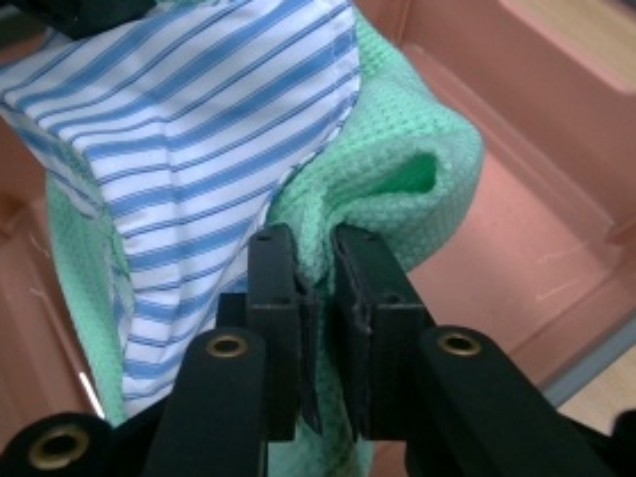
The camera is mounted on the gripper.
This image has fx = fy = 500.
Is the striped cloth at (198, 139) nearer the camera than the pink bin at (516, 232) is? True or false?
True.
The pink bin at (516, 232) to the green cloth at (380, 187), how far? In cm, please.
13.8 centimeters or so.
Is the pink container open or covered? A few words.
Open at the top
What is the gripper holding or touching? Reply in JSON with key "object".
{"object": "green cloth"}
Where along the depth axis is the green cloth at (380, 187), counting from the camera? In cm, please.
I'd estimate 11.9 centimeters.
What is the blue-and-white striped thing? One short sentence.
It is a piece of striped fabric.
